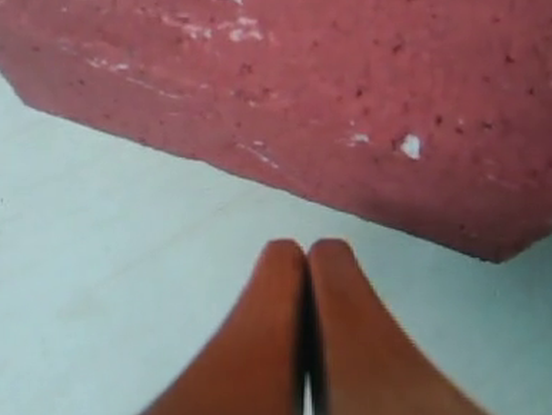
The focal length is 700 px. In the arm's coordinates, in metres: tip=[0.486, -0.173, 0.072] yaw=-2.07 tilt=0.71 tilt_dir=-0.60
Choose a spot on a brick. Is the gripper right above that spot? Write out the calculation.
Brick: pixel (355, 5)
Spot straight below the gripper: (277, 326)
Offset right in the image: about 0.008 m
Offset up in the image: about 0.052 m
Image right, in the arm's axes = (cos(yaw), sin(yaw)) = (cos(-2.07), sin(-2.07)) = (-0.479, -0.878)
Image up, in the arm's axes = (-sin(yaw), cos(yaw)) = (0.878, -0.479)
Move = offset right * image right + offset up * image up = 0.008 * (-0.479, -0.878) + 0.052 * (0.878, -0.479) = (0.042, -0.032) m
Goal = tip + move = (0.486, -0.173) + (0.042, -0.032) = (0.528, -0.205) m
Distance to move = sqrt(0.042^2 + (-0.032)^2) = 0.053 m
Lined up (within 0.02 m)? 0.053 >= 0.02, so no
